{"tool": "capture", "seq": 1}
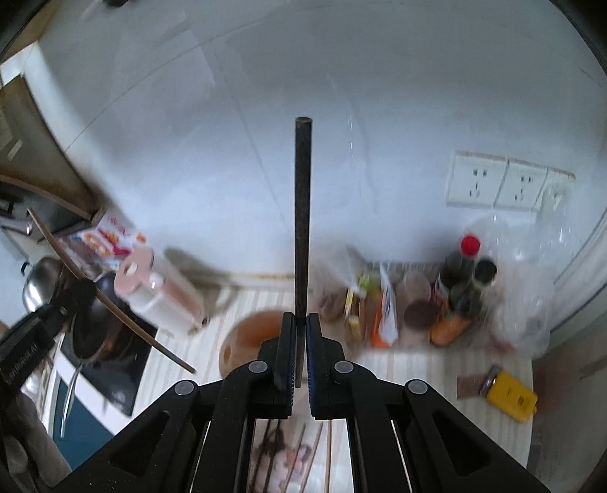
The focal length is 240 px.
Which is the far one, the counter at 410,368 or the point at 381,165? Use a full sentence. From the camera's viewpoint, the farther of the counter at 410,368 and the point at 381,165 is the counter at 410,368.
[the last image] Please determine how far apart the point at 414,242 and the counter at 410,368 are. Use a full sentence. The actual distance between the point at 414,242 and the counter at 410,368 is close to 24.6 cm.
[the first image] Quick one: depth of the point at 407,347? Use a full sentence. The distance between the camera and the point at 407,347 comes out to 40.3 cm.
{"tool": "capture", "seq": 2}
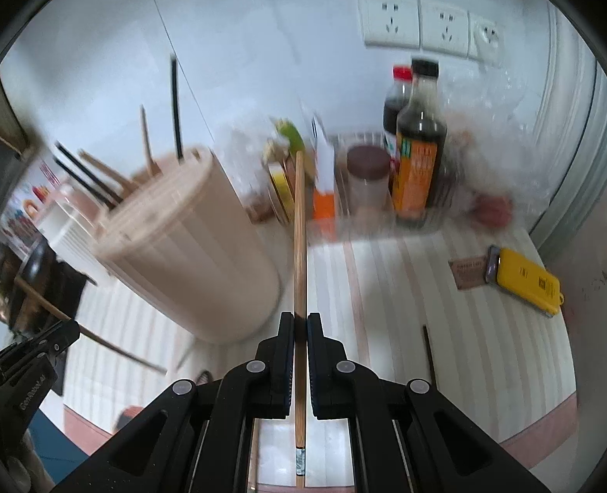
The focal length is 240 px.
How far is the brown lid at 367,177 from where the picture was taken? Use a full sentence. From where the picture was taken, the brown lid at 367,177 is about 26.8 cm away.
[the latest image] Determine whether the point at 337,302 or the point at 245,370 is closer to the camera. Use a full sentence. Comparing the point at 337,302 with the point at 245,370, the nearer to the camera is the point at 245,370.
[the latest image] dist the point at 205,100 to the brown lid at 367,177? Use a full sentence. The vector from the point at 205,100 to the brown lid at 367,177 has a length of 26.4 cm.
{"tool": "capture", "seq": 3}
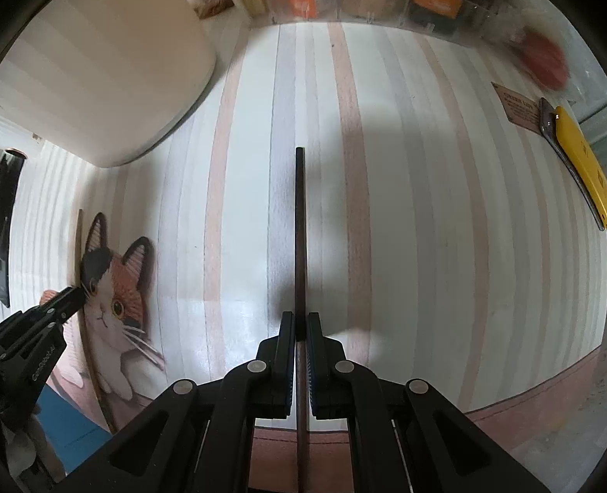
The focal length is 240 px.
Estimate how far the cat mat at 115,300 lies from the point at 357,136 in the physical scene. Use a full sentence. distance from the point at 357,136 to the cat mat at 115,300 is roughly 21.7 cm
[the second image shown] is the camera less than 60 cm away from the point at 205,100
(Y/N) Y.
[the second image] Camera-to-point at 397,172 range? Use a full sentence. From the look of it, the point at 397,172 is 27.9 cm from the camera.
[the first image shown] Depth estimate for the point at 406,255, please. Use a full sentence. The point at 406,255 appears at a camera distance of 40.0 cm.
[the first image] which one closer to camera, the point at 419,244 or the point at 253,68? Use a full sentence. The nearer to the camera, of the point at 419,244 and the point at 253,68, is the point at 253,68.
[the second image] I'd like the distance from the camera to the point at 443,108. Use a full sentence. The z-distance from the camera to the point at 443,108 is 24.9 cm.
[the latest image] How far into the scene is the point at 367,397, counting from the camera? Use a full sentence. From where the picture was taken, the point at 367,397 is about 5.8 cm away.
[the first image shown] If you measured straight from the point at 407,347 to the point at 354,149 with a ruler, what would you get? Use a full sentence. The actual distance between the point at 407,347 and the point at 354,149 is close to 37.0 cm.
